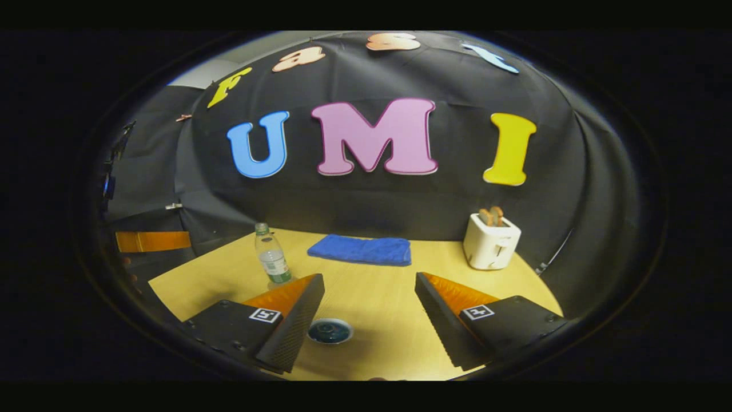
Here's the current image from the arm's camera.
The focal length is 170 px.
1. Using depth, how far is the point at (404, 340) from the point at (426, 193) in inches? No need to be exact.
19 in.
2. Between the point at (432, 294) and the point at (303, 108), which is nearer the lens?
The point at (432, 294).
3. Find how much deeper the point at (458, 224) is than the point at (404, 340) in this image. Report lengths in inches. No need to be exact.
13 in.
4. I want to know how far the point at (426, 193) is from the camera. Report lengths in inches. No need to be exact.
21 in.
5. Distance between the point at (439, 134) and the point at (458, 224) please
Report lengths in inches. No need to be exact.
14 in.
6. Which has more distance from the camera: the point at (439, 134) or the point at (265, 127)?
The point at (265, 127).
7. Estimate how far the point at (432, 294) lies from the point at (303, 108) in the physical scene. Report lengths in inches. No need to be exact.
25 in.
